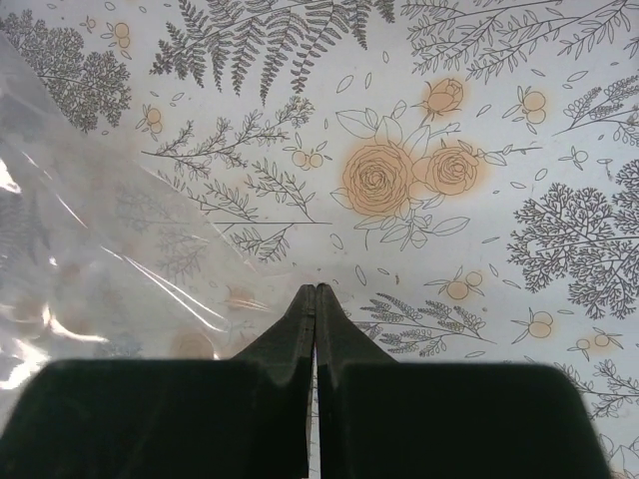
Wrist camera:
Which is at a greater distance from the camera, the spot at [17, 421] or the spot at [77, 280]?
The spot at [77, 280].
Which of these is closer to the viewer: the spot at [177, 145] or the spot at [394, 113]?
The spot at [394, 113].
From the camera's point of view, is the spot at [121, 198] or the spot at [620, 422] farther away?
The spot at [121, 198].
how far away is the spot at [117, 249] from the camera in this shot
Around 278 mm.
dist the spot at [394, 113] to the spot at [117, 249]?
Around 210 mm.
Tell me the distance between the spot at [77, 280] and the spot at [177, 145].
Around 131 mm.
